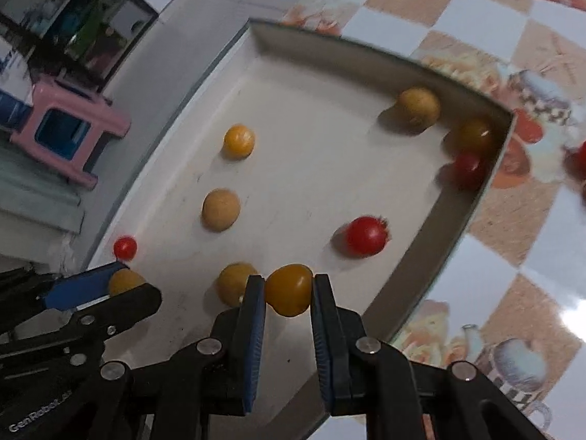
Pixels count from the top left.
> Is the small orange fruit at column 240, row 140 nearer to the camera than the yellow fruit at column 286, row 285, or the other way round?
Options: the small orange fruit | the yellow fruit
the yellow fruit
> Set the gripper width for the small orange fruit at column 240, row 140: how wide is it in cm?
2.1 centimetres
